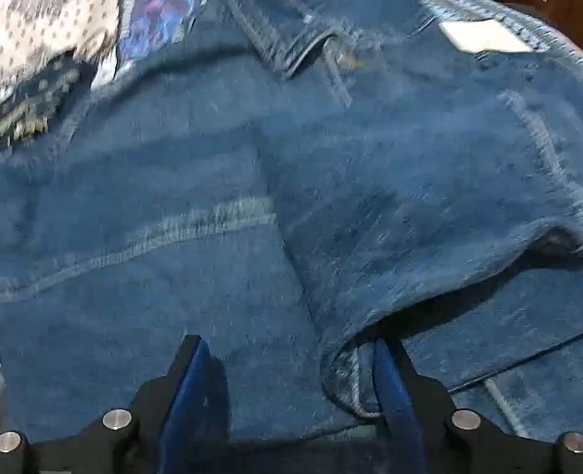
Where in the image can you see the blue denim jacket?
[292, 219]

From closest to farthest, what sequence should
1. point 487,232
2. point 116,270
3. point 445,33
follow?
point 487,232 < point 116,270 < point 445,33

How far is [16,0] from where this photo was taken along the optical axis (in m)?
0.350

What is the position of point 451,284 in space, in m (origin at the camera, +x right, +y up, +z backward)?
(0.050, -0.015, -0.114)

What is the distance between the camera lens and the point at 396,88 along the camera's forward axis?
0.239m

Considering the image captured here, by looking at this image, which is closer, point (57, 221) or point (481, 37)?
point (57, 221)

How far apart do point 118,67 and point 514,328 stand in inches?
16.69

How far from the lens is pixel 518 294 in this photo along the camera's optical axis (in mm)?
136

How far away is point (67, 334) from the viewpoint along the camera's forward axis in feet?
0.514

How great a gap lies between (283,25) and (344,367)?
0.222 meters

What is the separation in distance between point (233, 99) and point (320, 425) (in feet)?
0.629

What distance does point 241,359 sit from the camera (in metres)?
0.135

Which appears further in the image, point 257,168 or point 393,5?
point 393,5

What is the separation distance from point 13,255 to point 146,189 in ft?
0.310

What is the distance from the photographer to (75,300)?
166mm

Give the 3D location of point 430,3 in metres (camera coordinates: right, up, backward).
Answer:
(0.177, 0.300, -0.410)

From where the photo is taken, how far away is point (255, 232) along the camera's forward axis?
165 millimetres

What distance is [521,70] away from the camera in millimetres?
279
